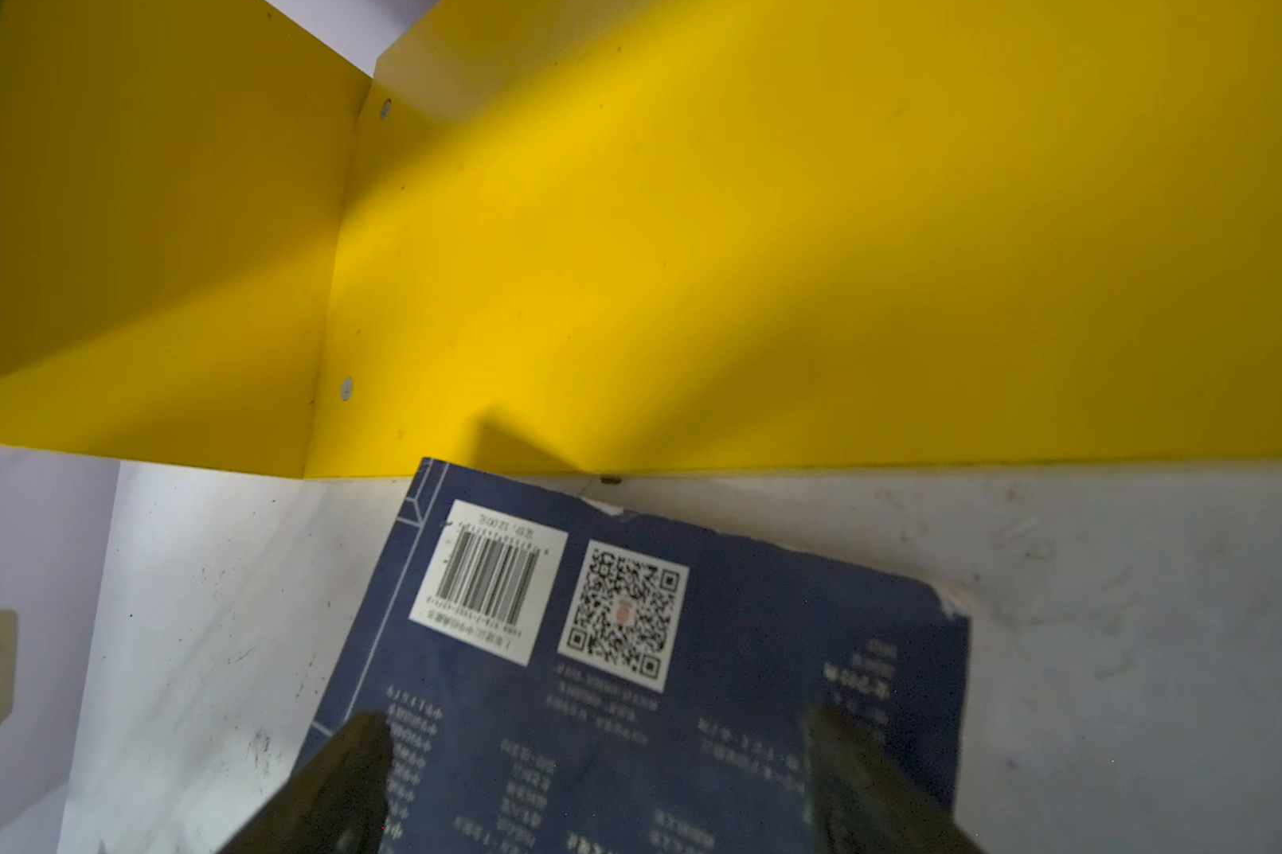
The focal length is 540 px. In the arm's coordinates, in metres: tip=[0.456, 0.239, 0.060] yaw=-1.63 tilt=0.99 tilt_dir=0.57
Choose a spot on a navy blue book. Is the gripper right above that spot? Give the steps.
Navy blue book: pixel (595, 662)
Spot straight below the gripper: (631, 719)
Offset right in the picture: about -0.008 m
Offset up in the picture: about 0.010 m
Picture right, in the arm's axes = (cos(yaw), sin(yaw)) = (cos(-1.63), sin(-1.63)) = (-0.059, -0.998)
Picture up, in the arm's axes = (-sin(yaw), cos(yaw)) = (0.998, -0.059)
Move = offset right * picture right + offset up * picture up = -0.008 * (-0.059, -0.998) + 0.010 * (0.998, -0.059) = (0.010, 0.007) m
Target = tip + move = (0.456, 0.239) + (0.010, 0.007) = (0.466, 0.246) m
Length of the move = sqrt(0.010^2 + 0.007^2) = 0.012 m
Lined up (within 0.02 m)? 0.012 < 0.02, so yes
